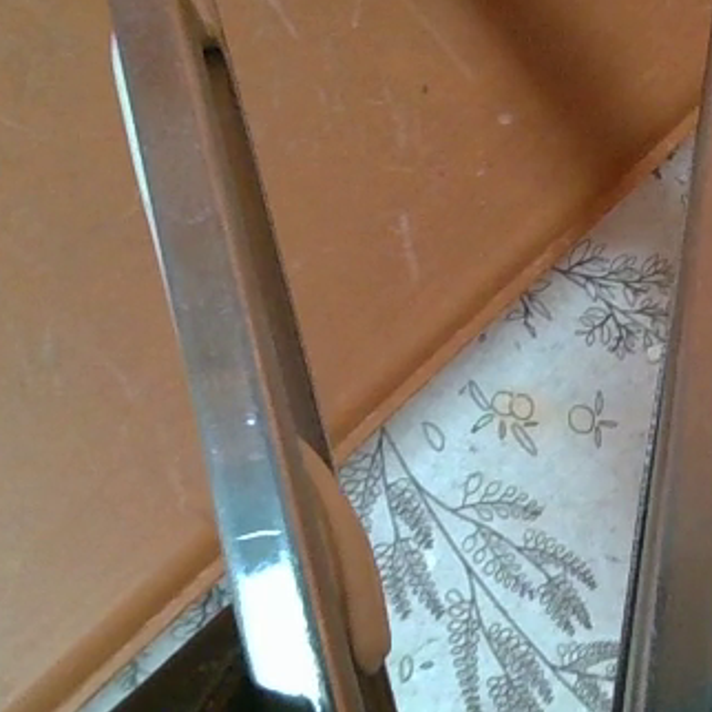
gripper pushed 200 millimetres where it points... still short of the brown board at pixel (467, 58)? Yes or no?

no

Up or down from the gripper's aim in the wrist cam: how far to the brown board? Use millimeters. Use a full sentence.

In the wrist view, the vertical jog that puts the tool tip in line with the brown board is 37 millimetres up.

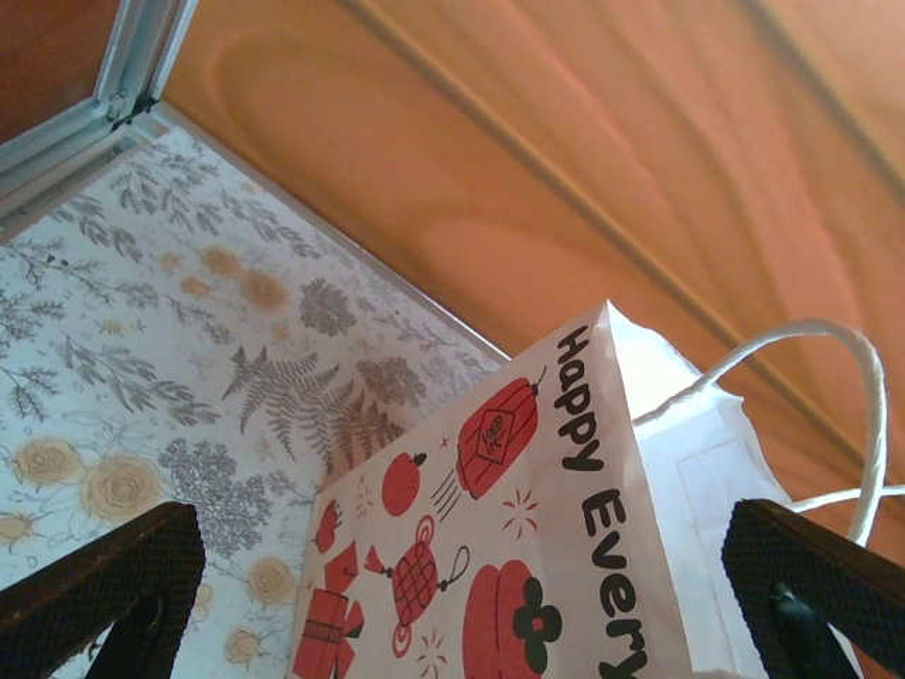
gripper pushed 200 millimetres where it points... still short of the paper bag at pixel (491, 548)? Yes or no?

no

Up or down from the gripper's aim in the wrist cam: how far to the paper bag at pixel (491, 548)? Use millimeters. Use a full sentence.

In the wrist view, the vertical jog that puts the tool tip in line with the paper bag at pixel (491, 548) is 111 millimetres down.

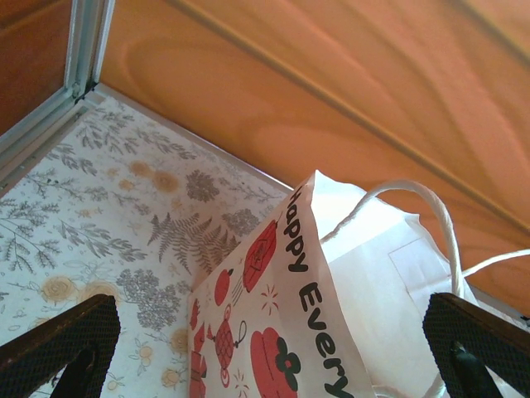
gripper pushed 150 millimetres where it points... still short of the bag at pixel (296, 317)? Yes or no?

no

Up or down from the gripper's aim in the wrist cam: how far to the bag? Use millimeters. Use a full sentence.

In the wrist view, the vertical jog that puts the tool tip in line with the bag is 76 millimetres down.

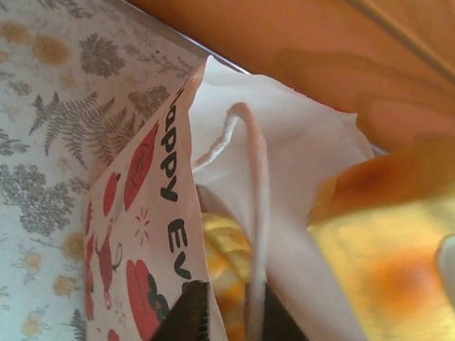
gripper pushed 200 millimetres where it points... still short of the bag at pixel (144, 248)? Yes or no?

no

